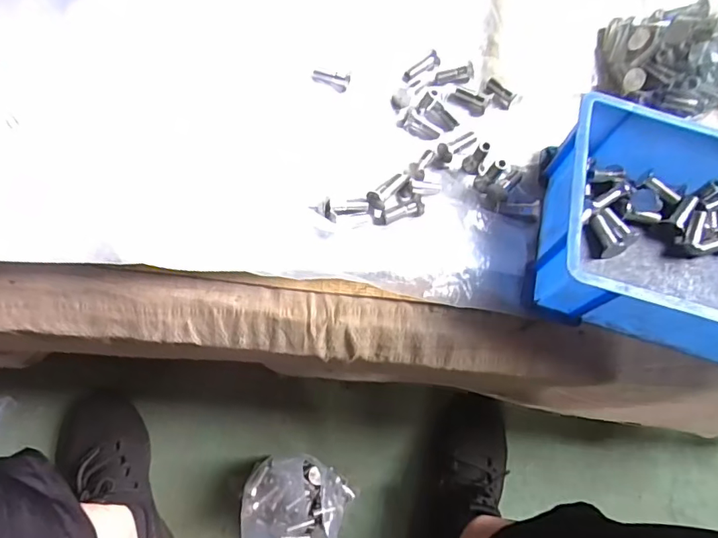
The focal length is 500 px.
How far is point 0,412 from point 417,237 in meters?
0.58

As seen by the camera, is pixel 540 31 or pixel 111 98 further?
pixel 540 31

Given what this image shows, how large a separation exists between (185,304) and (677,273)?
0.40m

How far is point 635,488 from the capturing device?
2.218 feet

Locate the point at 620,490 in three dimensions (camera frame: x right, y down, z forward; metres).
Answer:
(0.335, 0.286, 0.676)

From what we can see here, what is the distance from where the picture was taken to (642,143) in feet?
1.41

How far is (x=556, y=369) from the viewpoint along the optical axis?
0.43 metres

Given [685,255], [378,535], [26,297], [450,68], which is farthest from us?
[378,535]

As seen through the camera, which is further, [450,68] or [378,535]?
[378,535]

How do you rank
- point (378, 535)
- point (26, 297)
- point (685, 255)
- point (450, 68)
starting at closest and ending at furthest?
1. point (26, 297)
2. point (685, 255)
3. point (450, 68)
4. point (378, 535)

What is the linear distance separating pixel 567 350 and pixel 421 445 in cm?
29.0

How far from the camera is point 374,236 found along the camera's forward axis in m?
0.40

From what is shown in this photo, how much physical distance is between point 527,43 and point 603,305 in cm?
28.2

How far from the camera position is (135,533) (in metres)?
0.51

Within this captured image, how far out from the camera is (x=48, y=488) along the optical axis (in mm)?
432

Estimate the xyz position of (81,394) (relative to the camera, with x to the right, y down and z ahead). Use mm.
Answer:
(-362, 165, 630)

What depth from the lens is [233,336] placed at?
0.40 m

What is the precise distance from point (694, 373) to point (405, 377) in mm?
279

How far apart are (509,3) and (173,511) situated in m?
0.68

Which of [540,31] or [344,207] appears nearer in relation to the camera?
[344,207]

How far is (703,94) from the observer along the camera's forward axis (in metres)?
0.46

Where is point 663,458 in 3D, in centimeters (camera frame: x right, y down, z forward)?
(40.3, 25.3, 70.3)

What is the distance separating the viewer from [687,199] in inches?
17.44
